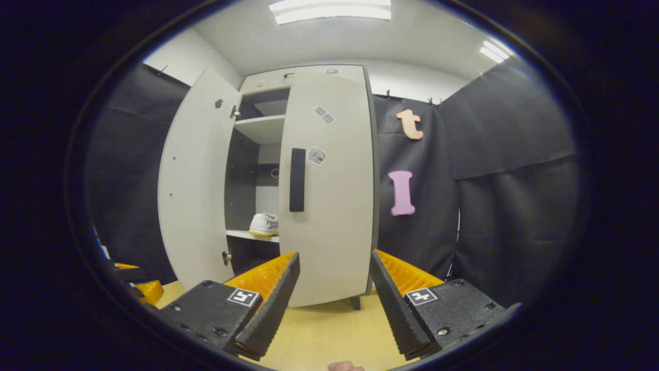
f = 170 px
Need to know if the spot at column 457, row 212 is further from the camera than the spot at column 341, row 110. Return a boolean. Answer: True
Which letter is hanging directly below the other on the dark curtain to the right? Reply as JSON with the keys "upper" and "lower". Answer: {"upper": "t", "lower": "I"}
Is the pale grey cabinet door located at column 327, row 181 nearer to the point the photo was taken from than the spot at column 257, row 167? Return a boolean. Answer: True
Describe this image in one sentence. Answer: A fisheye view from a two-fingered gripper shows a pale wardrobe with one door open, standing in a room with dark drapes on the walls and a light wood-coloured floor.
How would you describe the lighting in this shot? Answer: The scene is brightly lit by ceiling lights, with dark vignetting around the round fisheye view.
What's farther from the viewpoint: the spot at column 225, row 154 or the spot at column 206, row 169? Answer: The spot at column 225, row 154.
